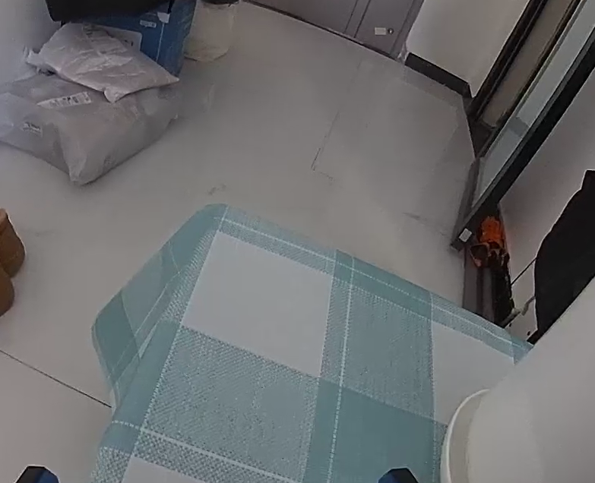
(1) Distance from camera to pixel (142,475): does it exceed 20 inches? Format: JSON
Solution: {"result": false}
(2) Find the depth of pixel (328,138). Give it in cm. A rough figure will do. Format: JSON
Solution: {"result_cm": 136}
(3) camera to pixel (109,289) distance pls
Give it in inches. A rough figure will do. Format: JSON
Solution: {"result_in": 29}
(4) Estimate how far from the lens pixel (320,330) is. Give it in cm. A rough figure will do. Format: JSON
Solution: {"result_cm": 25}
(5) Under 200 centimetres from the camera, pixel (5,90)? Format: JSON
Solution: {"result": true}
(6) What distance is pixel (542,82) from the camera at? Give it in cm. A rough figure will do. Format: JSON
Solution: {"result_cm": 117}
